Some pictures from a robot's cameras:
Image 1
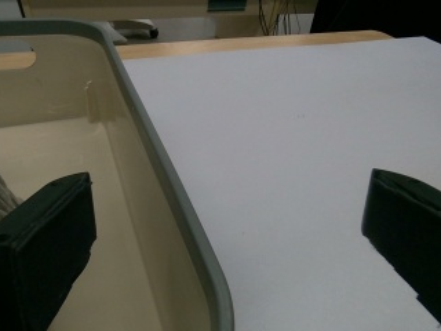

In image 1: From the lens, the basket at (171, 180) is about 117 mm away.
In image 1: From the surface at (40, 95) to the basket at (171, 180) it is 198 mm.
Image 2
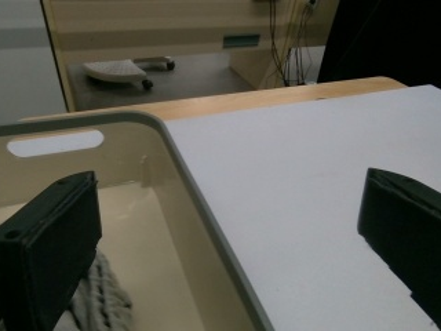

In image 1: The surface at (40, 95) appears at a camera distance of 245 mm.
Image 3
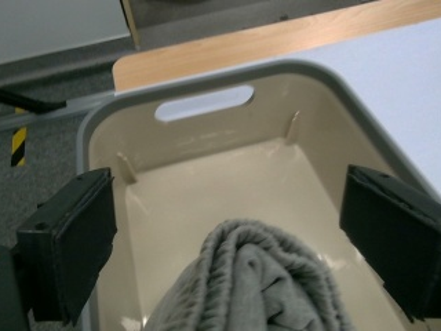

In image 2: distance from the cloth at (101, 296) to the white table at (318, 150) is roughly 332 mm
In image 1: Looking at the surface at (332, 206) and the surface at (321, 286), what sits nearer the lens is the surface at (321, 286).
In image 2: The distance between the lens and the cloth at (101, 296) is 204 mm.
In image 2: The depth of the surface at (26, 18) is 1080 mm.
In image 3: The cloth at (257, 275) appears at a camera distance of 144 mm.
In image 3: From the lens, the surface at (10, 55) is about 1231 mm away.
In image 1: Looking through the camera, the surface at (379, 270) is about 206 mm away.
